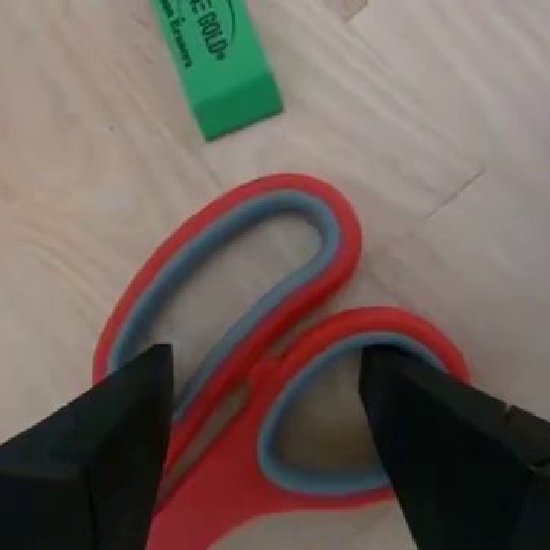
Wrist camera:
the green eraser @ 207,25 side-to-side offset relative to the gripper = Left by 1.3 cm
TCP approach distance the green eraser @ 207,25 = 1.7 cm
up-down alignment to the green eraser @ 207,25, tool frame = Up by 6.9 cm
